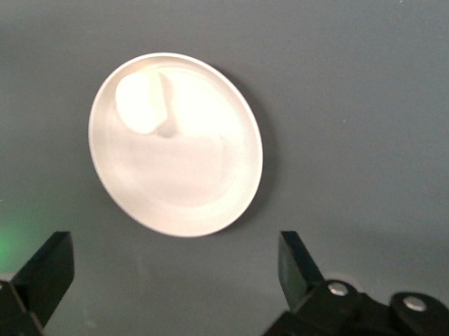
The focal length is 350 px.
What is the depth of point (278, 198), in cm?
35.3
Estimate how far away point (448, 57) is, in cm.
27.4
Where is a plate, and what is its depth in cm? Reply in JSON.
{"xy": [176, 141], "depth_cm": 37.9}
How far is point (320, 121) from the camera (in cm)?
32.2
